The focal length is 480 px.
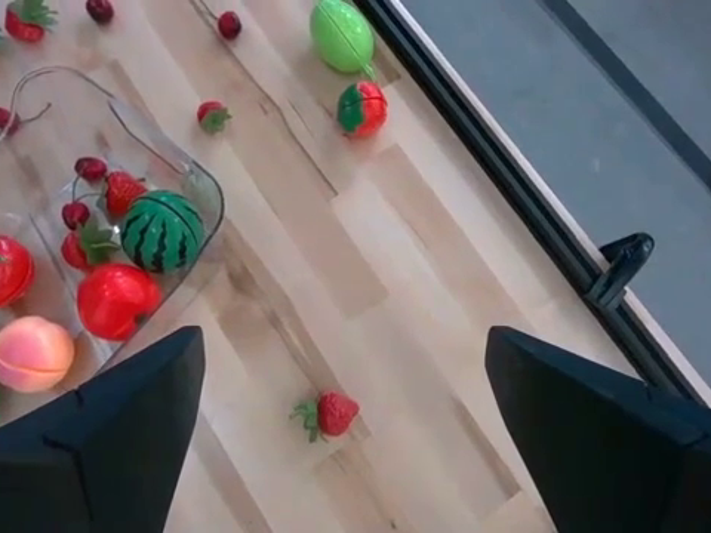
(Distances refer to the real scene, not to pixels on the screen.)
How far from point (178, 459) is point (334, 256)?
32.6 centimetres

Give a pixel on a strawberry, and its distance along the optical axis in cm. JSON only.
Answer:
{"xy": [334, 412], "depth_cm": 35.3}

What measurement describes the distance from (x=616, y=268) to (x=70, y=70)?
0.505 metres

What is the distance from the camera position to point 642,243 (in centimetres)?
41.8

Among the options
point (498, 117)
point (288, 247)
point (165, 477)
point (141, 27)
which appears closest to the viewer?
point (165, 477)

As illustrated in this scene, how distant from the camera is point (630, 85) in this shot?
5.238 feet

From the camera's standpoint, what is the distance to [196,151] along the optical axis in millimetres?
415

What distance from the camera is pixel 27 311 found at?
35.8 cm

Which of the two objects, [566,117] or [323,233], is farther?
[566,117]

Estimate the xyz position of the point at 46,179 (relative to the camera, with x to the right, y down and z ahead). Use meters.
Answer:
(-0.262, -0.074, 0.387)

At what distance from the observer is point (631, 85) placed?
1.598 metres

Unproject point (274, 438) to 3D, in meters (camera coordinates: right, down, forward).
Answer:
(-0.062, 0.132, 0.367)

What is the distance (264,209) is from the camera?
411 mm

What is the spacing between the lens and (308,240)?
41.0 cm

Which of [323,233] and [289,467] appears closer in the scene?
[289,467]

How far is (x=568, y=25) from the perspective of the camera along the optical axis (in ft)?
5.313

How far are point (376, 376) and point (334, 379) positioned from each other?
0.114 ft

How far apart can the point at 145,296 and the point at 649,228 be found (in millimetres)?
1513
